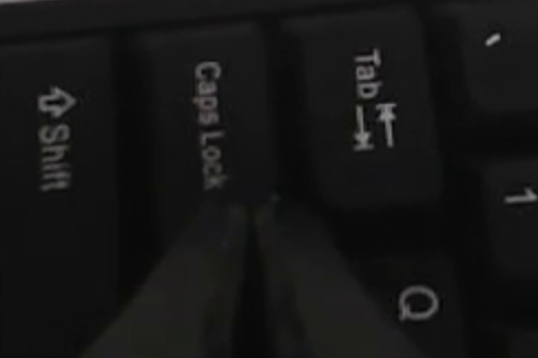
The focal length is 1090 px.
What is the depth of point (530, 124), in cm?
12.6
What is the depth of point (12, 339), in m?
0.122
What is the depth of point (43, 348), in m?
0.122
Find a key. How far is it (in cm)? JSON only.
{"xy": [366, 111], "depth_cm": 12.7}
